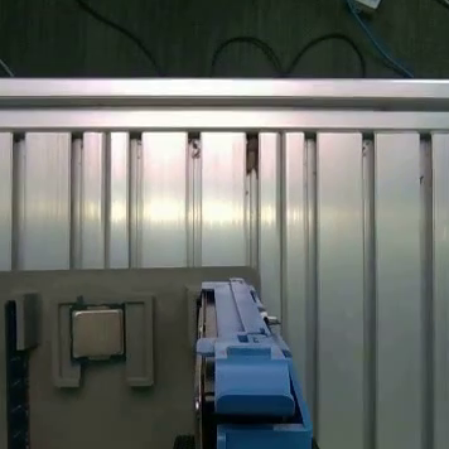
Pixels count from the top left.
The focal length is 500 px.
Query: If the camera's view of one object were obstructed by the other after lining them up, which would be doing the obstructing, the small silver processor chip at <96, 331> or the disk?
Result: The disk
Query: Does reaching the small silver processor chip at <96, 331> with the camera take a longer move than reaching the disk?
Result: Yes
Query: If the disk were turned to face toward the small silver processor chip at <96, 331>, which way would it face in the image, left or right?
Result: Left
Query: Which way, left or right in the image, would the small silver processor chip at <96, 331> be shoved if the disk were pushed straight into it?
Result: Left
